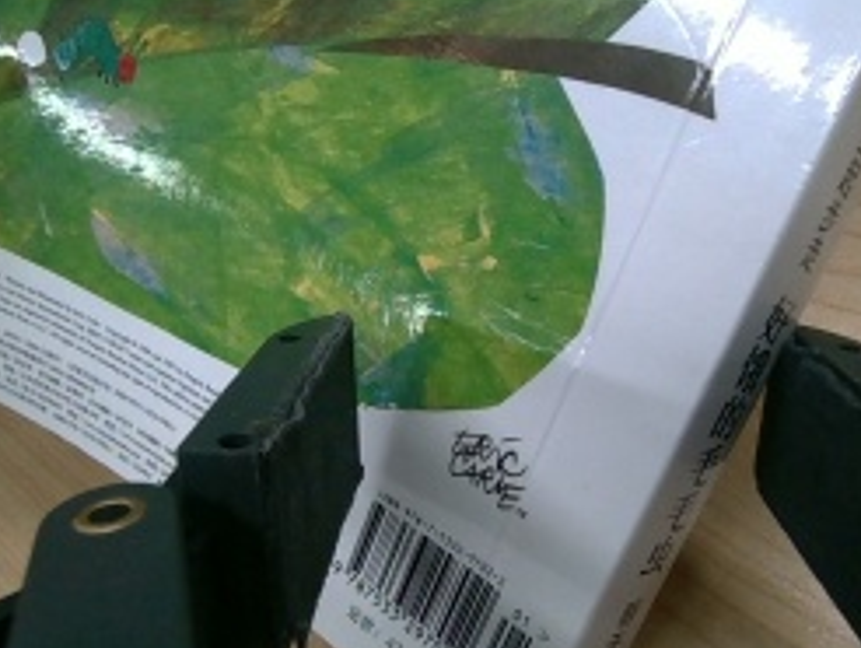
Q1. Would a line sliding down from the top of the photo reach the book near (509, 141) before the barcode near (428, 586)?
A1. yes

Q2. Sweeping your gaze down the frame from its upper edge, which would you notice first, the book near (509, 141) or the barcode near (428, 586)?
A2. the book

